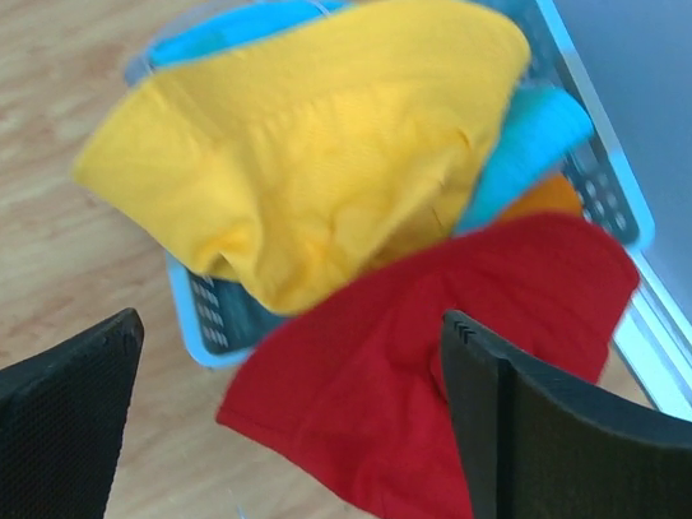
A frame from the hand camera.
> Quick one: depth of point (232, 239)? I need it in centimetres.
28.7 centimetres
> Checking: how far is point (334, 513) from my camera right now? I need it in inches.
14.8 inches
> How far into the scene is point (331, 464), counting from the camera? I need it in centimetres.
34.6 centimetres
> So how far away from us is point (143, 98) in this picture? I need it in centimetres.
25.9 centimetres
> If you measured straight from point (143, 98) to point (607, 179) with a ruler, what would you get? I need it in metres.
0.289 metres
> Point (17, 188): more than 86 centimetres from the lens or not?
No
